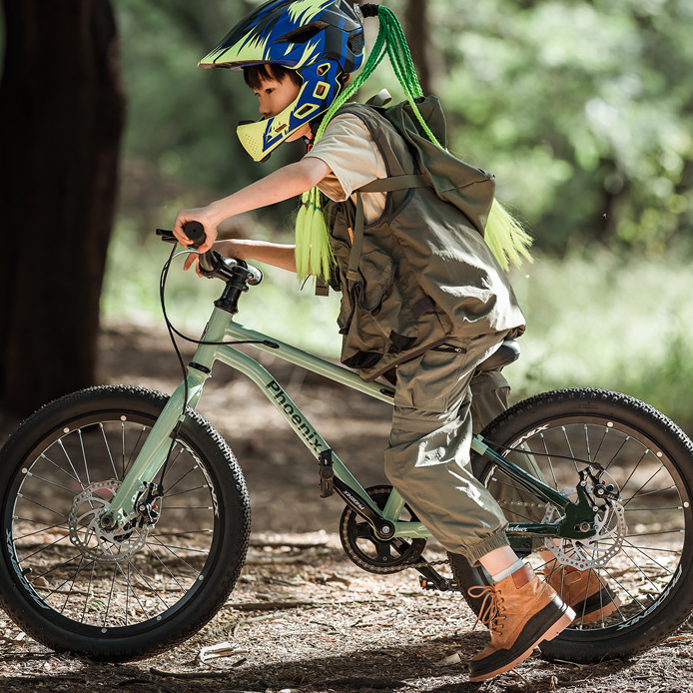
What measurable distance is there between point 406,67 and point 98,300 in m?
6.34

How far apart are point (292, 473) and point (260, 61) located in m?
7.10

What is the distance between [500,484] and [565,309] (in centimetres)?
1748

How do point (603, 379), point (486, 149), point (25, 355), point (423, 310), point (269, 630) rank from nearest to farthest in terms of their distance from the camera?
point (423, 310) < point (269, 630) < point (25, 355) < point (603, 379) < point (486, 149)

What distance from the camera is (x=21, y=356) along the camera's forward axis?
11.6 meters

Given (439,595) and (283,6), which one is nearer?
(283,6)

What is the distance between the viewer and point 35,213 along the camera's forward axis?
11.5 meters

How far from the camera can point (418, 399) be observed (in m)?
5.56

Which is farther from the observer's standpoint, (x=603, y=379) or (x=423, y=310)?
(x=603, y=379)

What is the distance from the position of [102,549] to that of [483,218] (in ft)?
4.98

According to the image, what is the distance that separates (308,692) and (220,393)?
33.0 ft

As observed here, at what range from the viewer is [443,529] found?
5.51 metres

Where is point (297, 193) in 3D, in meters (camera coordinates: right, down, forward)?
(-0.13, -0.40, 5.03)

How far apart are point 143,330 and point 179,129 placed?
84.6ft

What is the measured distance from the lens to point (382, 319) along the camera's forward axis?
5.51m

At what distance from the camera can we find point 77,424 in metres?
5.87

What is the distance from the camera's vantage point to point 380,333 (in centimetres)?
561

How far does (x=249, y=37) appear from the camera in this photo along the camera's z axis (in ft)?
18.2

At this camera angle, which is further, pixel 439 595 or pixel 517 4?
pixel 517 4

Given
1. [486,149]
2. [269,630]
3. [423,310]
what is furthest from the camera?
[486,149]

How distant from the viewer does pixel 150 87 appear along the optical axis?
4001 centimetres

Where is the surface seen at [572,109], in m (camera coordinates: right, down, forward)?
(3.49, -3.66, 29.80)

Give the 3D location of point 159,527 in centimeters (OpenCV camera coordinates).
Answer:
(-91, 88, 938)
